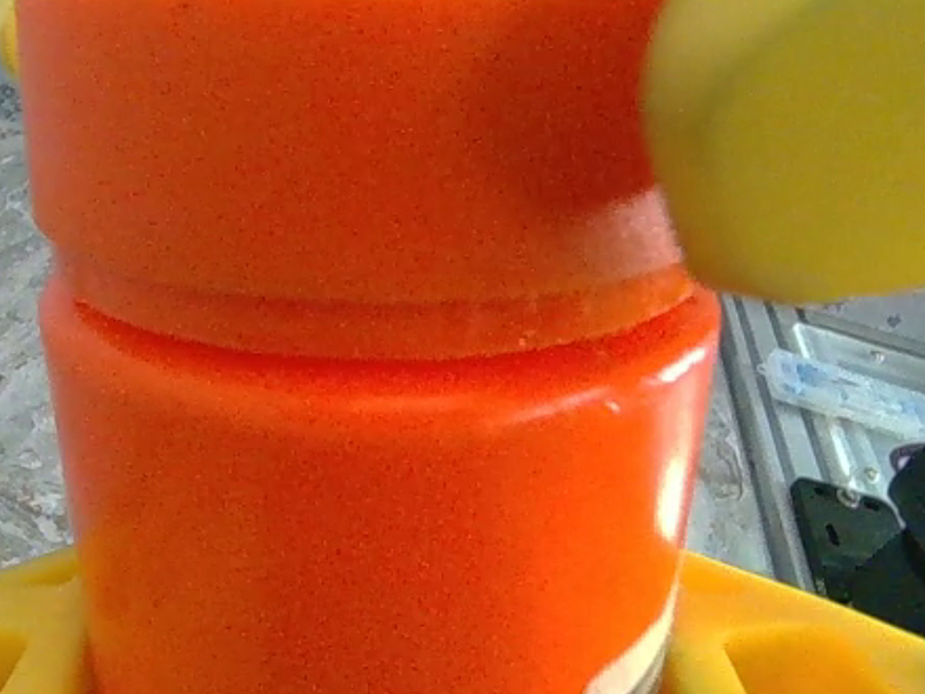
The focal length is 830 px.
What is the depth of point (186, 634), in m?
0.052
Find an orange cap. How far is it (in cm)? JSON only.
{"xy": [282, 169], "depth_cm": 4.1}
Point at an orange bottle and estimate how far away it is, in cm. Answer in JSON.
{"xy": [381, 331], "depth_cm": 4.5}
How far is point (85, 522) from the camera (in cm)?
5.6
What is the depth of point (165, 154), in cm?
4.2
